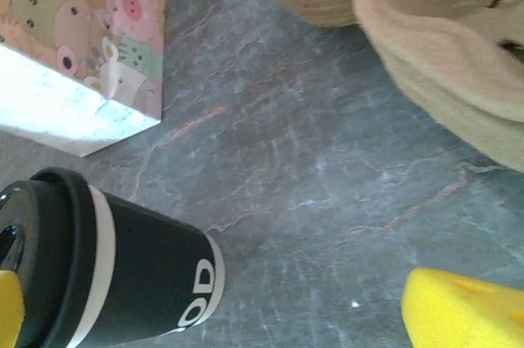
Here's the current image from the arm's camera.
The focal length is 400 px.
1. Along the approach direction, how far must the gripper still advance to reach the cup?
about 5.7 centimetres
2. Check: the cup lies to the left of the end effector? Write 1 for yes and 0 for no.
1
